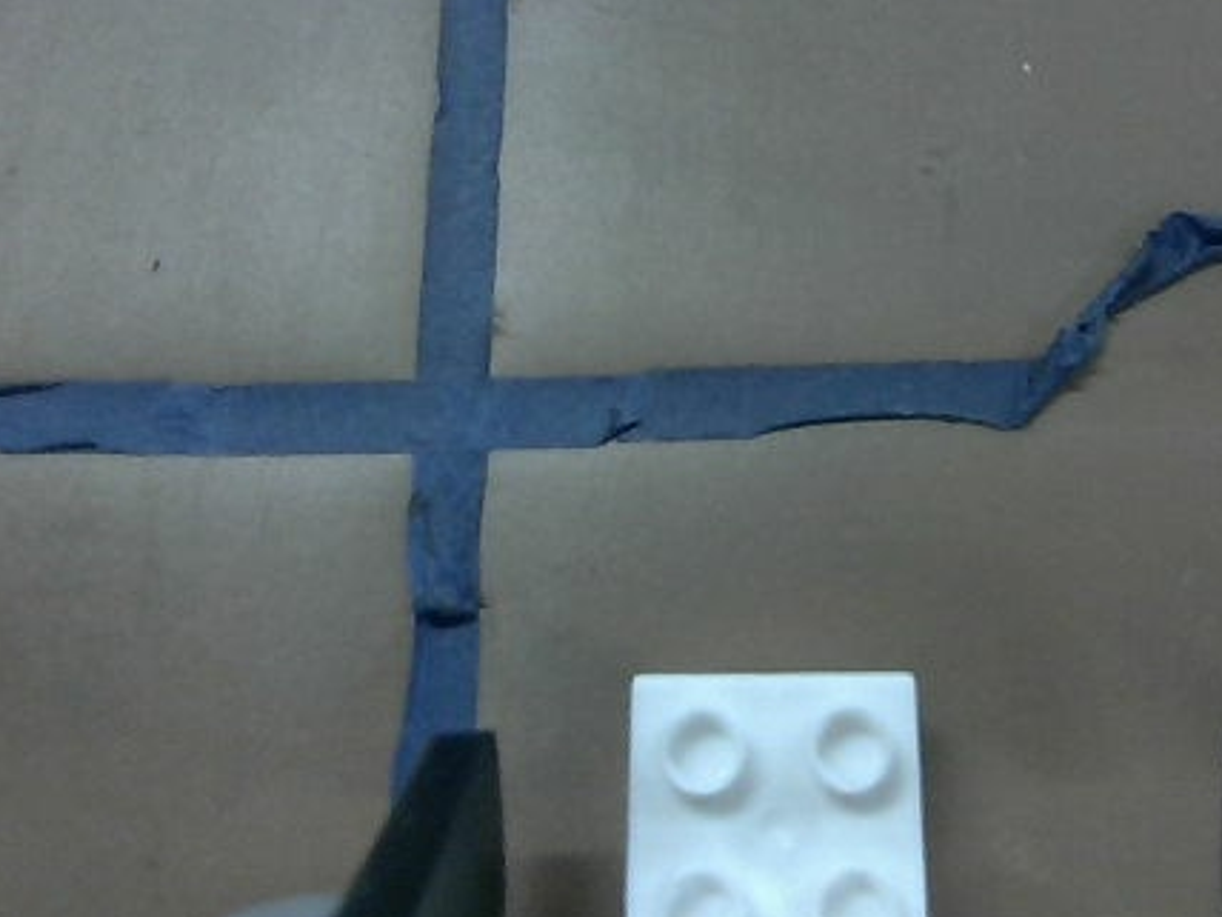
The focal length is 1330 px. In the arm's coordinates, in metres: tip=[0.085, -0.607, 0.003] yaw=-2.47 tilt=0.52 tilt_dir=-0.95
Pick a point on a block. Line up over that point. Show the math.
Block: at (775, 835)
Where the gripper would land: (857, 772)
Gap right in the picture ≈ -0.010 m
Gap up in the picture ≈ -0.006 m
Picture right, in the arm's axes = (cos(yaw), sin(yaw)) = (cos(-2.47), sin(-2.47)) = (-0.783, -0.622)
Picture up, in the arm's axes = (-sin(yaw), cos(yaw)) = (0.622, -0.783)
Move = gap right * picture right + gap up * picture up = -0.010 * (-0.783, -0.622) + (-0.006) * (0.622, -0.783) = (0.004, 0.011) m
Goal = tip + move = (0.085, -0.607) + (0.004, 0.011) = (0.089, -0.596) m
Distance to move = sqrt(0.004^2 + 0.011^2) = 0.012 m
Lined up before the move (within 0.02 m)? 0.012 < 0.02, so yes
